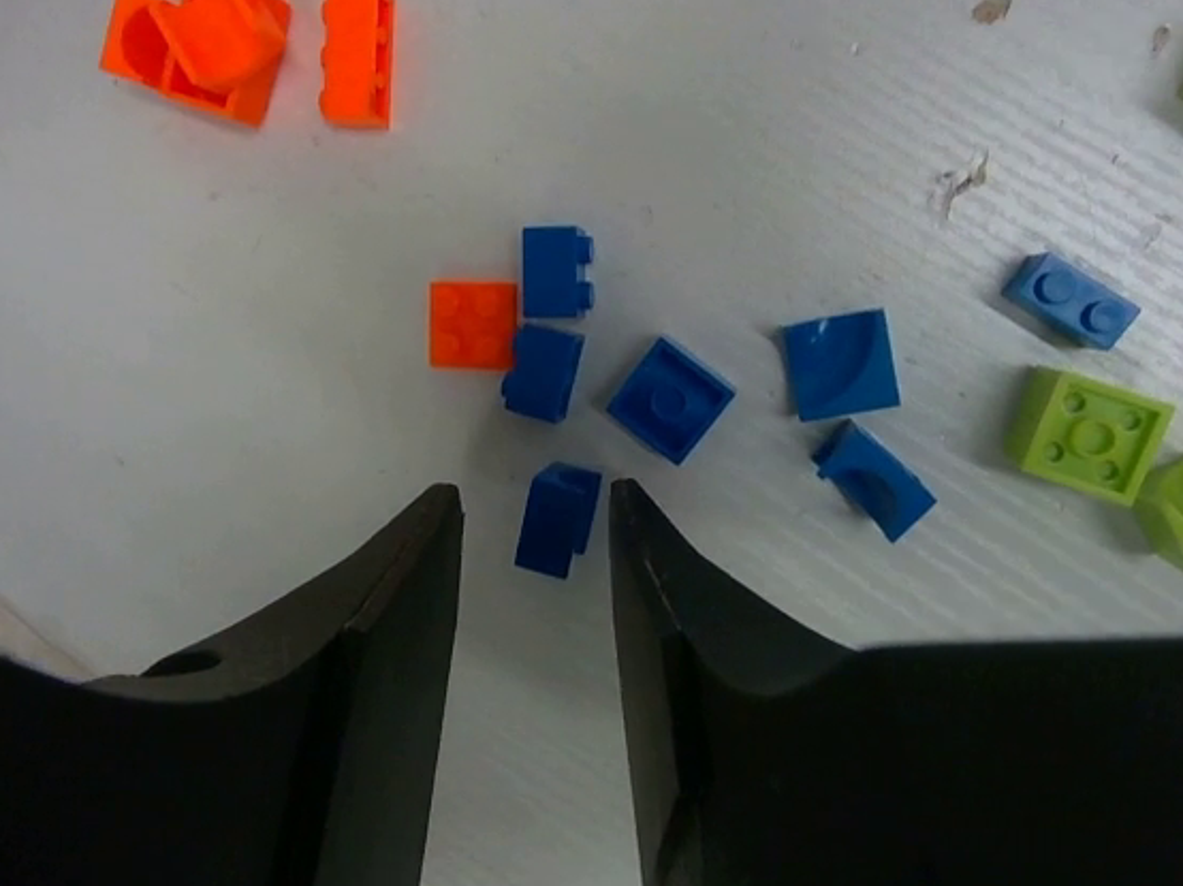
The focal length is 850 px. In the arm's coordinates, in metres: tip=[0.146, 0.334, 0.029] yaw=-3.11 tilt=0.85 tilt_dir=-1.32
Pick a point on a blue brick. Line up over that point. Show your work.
Blue brick: pixel (842, 372)
Where the gripper would land: (534, 499)
Gap right in the image ~ 0.052 m
Gap up in the image ~ 0.022 m
Image right, in the arm's axes = (cos(yaw), sin(yaw)) = (cos(-3.11), sin(-3.11)) = (-1.000, -0.032)
Image up, in the arm's axes = (-sin(yaw), cos(yaw)) = (0.032, -1.000)
Move = gap right * image right + gap up * image up = 0.052 * (-1.000, -0.032) + 0.022 * (0.032, -1.000) = (-0.051, -0.024) m
Target = tip + move = (0.146, 0.334) + (-0.051, -0.024) = (0.095, 0.310) m
Length of the move = sqrt((-0.051)**2 + (-0.024)**2) = 0.056 m
Lined up to begin with (within 0.02 m)? 0.056 >= 0.02, so no
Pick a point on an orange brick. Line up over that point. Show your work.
Orange brick: pixel (470, 310)
Where the gripper would land: (534, 499)
Gap right in the image ~ -0.012 m
Gap up in the image ~ 0.033 m
Image right, in the arm's axes = (cos(yaw), sin(yaw)) = (cos(-3.11), sin(-3.11)) = (-1.000, -0.032)
Image up, in the arm's axes = (-sin(yaw), cos(yaw)) = (0.032, -1.000)
Move = gap right * image right + gap up * image up = -0.012 * (-1.000, -0.032) + 0.033 * (0.032, -1.000) = (0.013, -0.033) m
Target = tip + move = (0.146, 0.334) + (0.013, -0.033) = (0.159, 0.301) m
Length of the move = sqrt(0.013**2 + (-0.033)**2) = 0.035 m
Lined up to begin with (within 0.02 m)? 0.035 >= 0.02, so no
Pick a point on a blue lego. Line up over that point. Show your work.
Blue lego: pixel (671, 400)
Where the gripper would land: (534, 499)
Gap right in the image ~ 0.025 m
Gap up in the image ~ 0.017 m
Image right, in the arm's axes = (cos(yaw), sin(yaw)) = (cos(-3.11), sin(-3.11)) = (-1.000, -0.032)
Image up, in the arm's axes = (-sin(yaw), cos(yaw)) = (0.032, -1.000)
Move = gap right * image right + gap up * image up = 0.025 * (-1.000, -0.032) + 0.017 * (0.032, -1.000) = (-0.024, -0.018) m
Target = tip + move = (0.146, 0.334) + (-0.024, -0.018) = (0.122, 0.316) m
Length of the move = sqrt((-0.024)**2 + (-0.018)**2) = 0.030 m
Lined up to begin with (within 0.02 m)? 0.030 >= 0.02, so no
